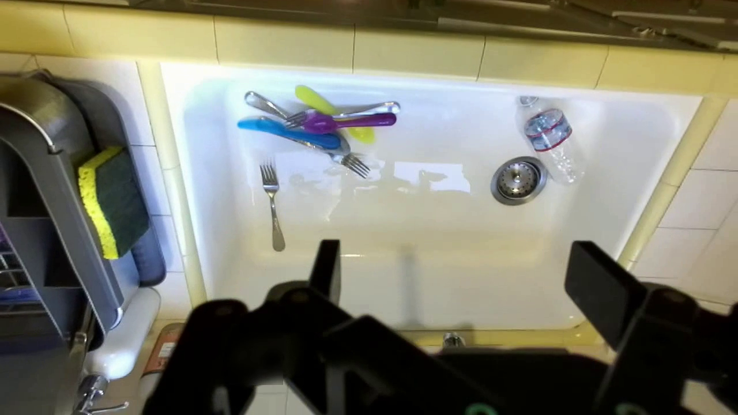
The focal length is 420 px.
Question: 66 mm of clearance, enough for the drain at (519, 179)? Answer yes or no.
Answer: no

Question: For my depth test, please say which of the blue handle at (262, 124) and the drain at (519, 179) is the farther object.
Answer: the drain

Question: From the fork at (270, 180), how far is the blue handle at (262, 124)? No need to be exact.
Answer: 109 mm

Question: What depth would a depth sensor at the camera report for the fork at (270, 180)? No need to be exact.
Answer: 771 mm

